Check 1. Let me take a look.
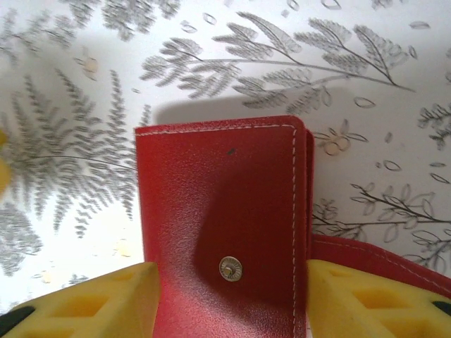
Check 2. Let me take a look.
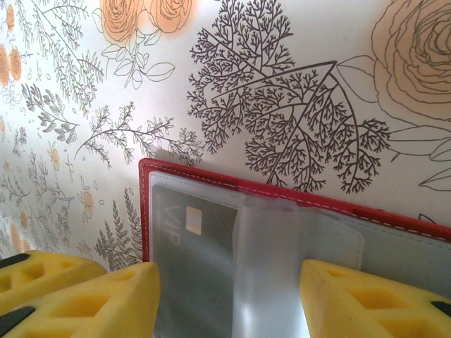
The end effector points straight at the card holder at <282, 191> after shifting 18 mm to the right and 23 mm up.
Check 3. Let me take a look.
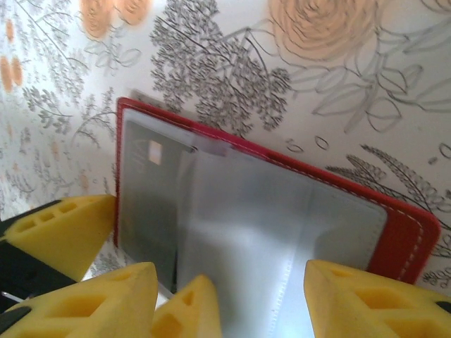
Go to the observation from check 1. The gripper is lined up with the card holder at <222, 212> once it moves 3 mm to the left and 17 mm up.
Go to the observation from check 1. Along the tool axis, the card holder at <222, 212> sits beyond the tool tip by 11 mm.
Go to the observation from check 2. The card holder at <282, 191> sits 98 mm from the camera.
